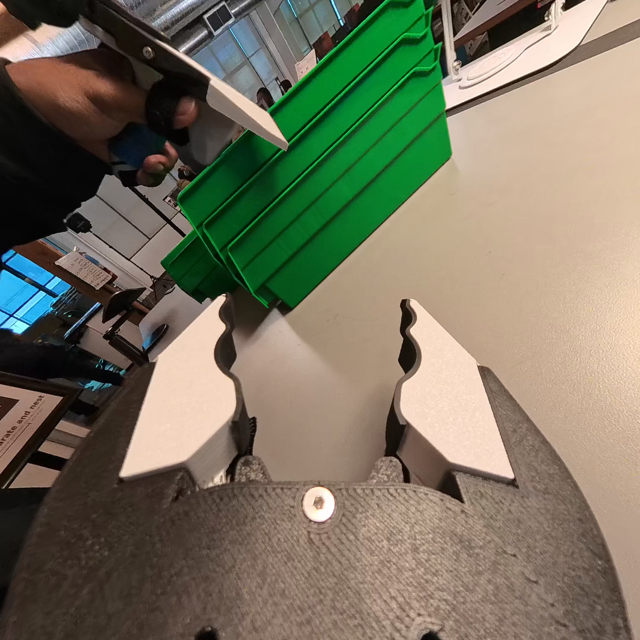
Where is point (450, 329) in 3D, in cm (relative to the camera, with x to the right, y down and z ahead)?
(8.6, 0.6, 17.8)

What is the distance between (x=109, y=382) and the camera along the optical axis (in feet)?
6.781

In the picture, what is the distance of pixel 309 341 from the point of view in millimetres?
257

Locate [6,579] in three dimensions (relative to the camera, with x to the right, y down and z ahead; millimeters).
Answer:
(-252, 208, 215)

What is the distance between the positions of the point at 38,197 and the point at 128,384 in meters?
0.276

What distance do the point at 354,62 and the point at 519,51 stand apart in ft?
1.060

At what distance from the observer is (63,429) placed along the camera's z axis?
8.418ft

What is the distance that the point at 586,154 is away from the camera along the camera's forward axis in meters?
0.203

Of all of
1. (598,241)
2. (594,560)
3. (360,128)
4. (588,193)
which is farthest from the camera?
(360,128)

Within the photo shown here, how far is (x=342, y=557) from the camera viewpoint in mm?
44

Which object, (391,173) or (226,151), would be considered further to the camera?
(391,173)

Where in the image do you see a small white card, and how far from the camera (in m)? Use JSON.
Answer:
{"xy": [86, 272], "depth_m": 2.179}

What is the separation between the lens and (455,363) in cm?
9.0

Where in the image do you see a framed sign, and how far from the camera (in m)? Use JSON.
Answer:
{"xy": [20, 429], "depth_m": 0.535}

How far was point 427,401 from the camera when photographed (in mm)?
76

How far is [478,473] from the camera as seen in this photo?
6.0 centimetres

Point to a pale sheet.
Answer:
(306, 62)

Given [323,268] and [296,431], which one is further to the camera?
[323,268]

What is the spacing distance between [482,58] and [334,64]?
0.406 m

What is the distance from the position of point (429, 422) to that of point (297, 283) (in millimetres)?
247
